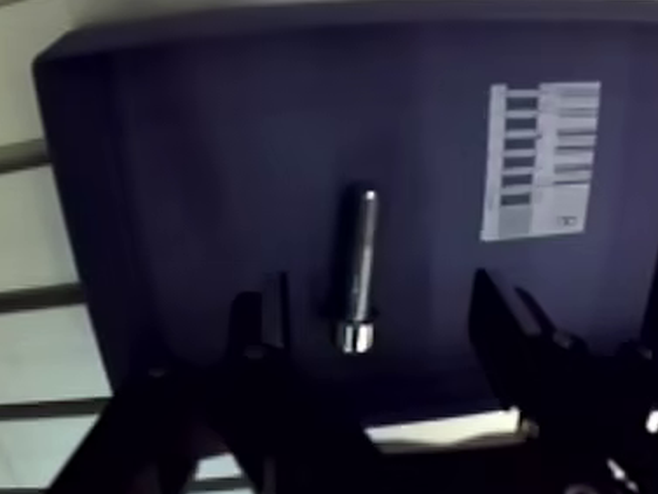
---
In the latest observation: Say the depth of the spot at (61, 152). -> 15.1 cm
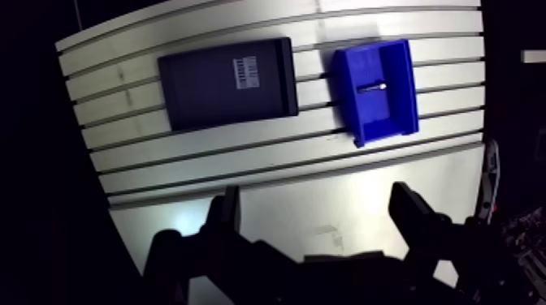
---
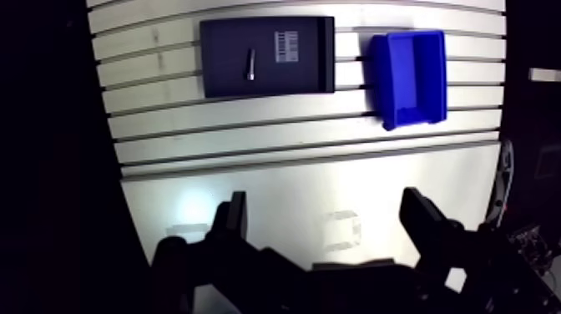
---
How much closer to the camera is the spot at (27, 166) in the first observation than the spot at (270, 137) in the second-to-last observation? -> 35.0 cm
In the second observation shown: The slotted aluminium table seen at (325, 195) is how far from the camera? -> 57.0 cm
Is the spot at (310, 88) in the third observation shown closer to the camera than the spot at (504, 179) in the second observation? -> yep
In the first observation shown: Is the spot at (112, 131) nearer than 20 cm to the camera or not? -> yep
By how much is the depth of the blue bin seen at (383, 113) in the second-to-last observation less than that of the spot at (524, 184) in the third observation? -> 117.2 cm
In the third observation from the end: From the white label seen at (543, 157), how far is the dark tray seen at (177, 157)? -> 10.7 cm
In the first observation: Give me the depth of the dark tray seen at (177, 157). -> 18.2 cm
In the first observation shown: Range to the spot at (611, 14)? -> 15.2 cm
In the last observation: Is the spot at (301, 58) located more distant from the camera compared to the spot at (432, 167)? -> nope
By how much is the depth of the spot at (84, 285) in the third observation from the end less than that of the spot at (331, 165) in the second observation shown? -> 39.0 cm
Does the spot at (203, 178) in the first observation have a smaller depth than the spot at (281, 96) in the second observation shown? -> yep
